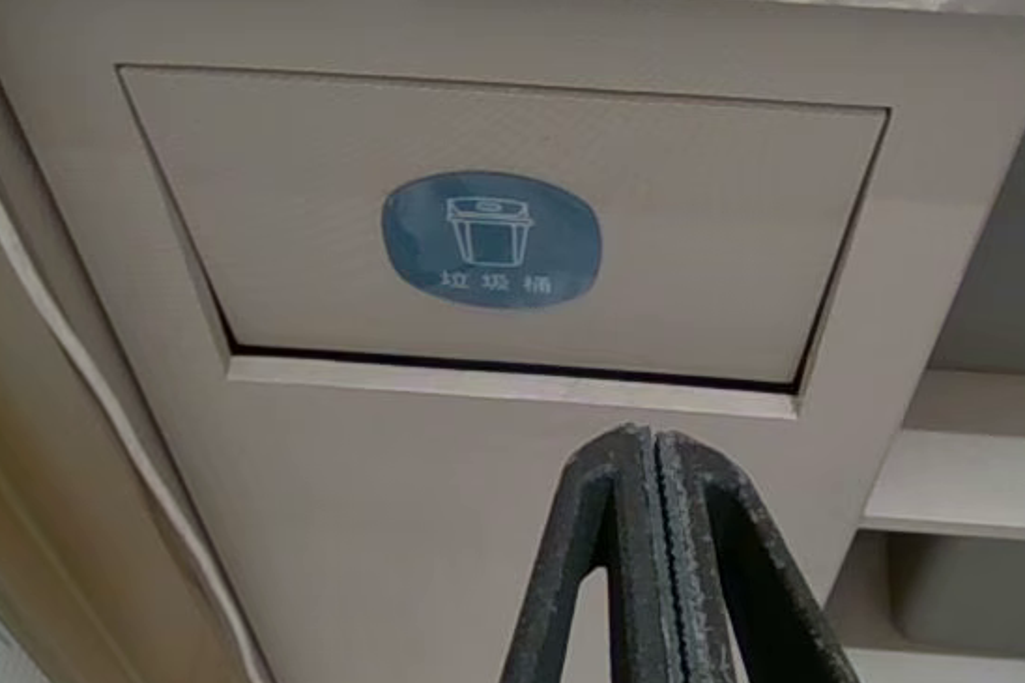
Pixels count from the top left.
If the camera's axes are x right, y down, z forward, what are the coordinates of the round blue sticker relative to the camera, in mm?
(-23, -130, 560)
